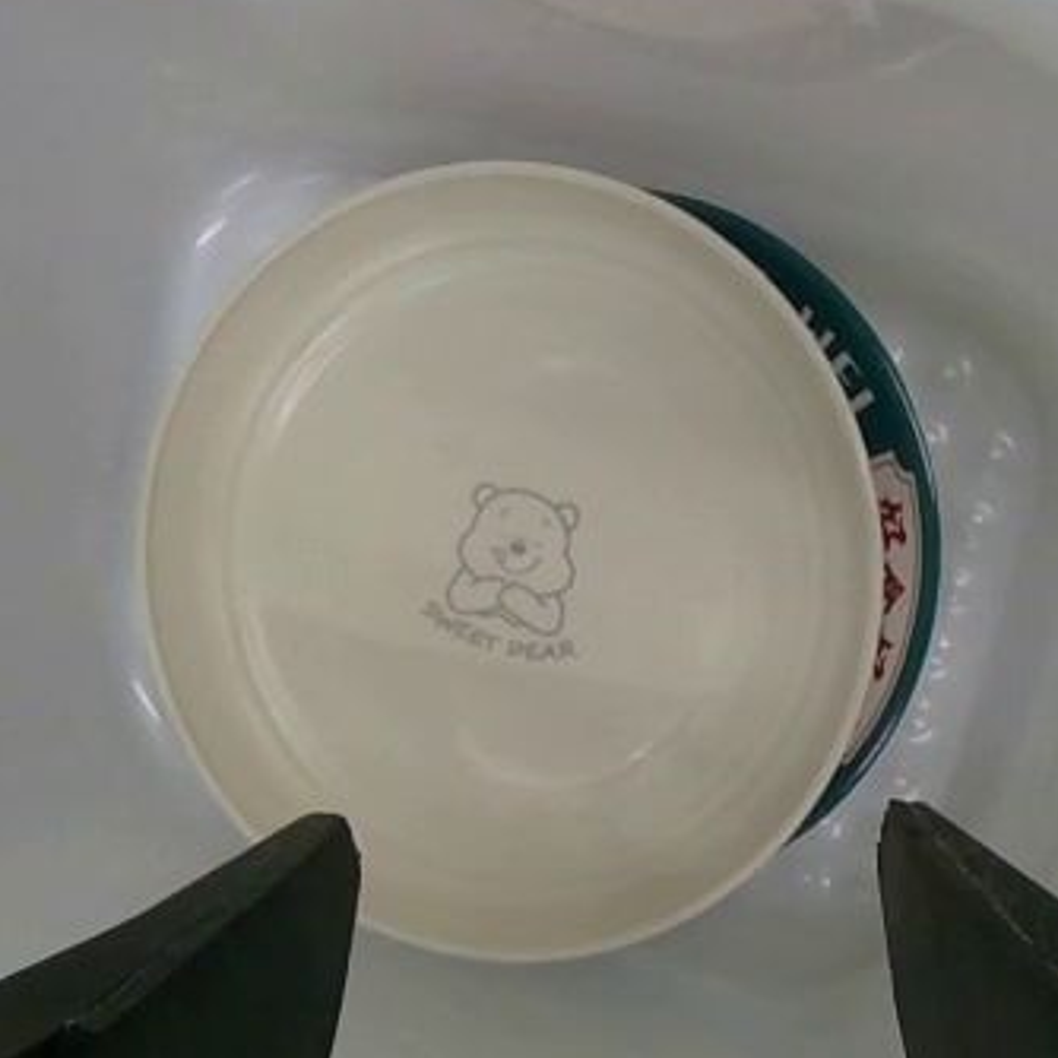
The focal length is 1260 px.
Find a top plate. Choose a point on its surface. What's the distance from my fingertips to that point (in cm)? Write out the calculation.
Where the fingertips would meet: pixel (614, 836), depth ~ 14.9 cm
Top plate: pixel (514, 521), depth ~ 32.7 cm
Ahead = object depth - fingertip depth = 32.7 - 14.9 = 17.8 cm
Right of the fingertips ~ -3.2 cm
Down from the fingertips ~ -5.9 cm
Straight-line distance = sqrt(ahead**2 + right**2 + down**2) = sqrt(17.8**2 + (-3.2)**2 + (-5.9)**2) = 19.0 cm
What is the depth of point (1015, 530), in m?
0.329
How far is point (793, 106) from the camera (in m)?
0.240
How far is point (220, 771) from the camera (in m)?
0.332
